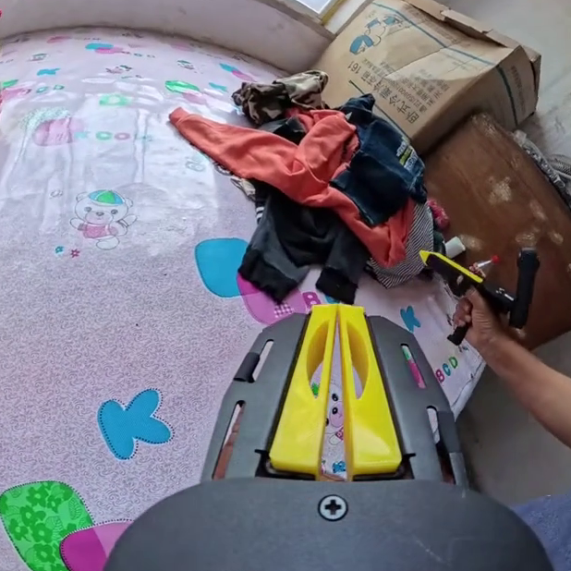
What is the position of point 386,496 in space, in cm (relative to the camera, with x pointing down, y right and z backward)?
(4.6, 2.1, -4.2)

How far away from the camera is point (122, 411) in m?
0.285

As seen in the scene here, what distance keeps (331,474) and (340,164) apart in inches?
30.16

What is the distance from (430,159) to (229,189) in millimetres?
1087

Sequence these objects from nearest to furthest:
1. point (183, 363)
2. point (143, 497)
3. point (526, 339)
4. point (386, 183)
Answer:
point (143, 497)
point (183, 363)
point (386, 183)
point (526, 339)

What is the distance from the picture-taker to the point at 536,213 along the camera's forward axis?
768 millimetres

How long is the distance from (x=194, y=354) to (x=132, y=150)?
516mm

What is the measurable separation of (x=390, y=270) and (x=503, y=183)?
0.807 metres

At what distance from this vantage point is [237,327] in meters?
0.443

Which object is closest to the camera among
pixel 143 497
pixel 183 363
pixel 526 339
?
pixel 143 497

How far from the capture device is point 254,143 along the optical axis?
0.693 metres

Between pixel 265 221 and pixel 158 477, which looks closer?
pixel 158 477

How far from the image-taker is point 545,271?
0.758 m

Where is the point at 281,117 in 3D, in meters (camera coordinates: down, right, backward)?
(-0.604, -0.033, -0.842)

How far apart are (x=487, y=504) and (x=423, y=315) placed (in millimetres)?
861

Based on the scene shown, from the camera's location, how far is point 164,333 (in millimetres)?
376

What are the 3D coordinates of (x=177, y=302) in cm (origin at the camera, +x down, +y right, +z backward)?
(2.5, -17.8, -41.3)

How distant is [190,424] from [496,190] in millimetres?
1383

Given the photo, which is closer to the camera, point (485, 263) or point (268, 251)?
point (268, 251)

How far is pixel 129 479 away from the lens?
239 millimetres

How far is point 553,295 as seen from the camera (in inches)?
28.83

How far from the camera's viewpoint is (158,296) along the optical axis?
40.1 centimetres

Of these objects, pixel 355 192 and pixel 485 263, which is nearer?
pixel 355 192
